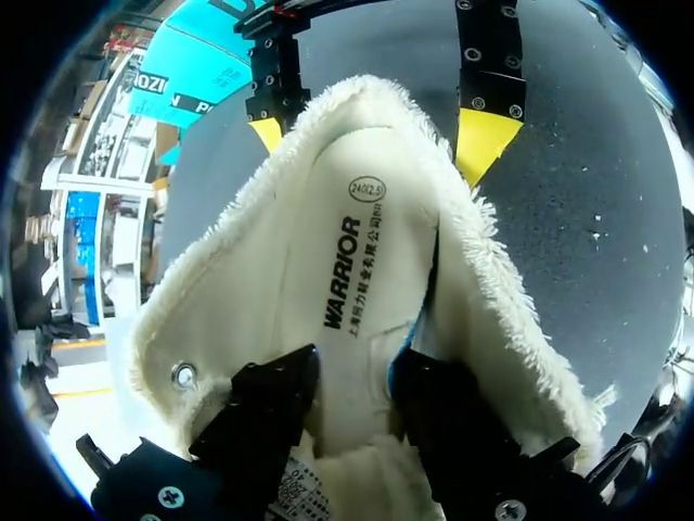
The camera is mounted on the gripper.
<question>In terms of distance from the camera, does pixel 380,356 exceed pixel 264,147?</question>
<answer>No.</answer>
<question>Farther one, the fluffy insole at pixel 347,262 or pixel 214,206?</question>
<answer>Pixel 214,206.</answer>
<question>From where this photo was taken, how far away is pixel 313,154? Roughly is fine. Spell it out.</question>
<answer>Nine centimetres.</answer>
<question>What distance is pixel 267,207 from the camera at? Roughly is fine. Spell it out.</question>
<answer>Eight centimetres.</answer>
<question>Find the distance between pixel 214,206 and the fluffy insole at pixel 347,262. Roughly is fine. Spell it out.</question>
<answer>Seventeen centimetres.</answer>
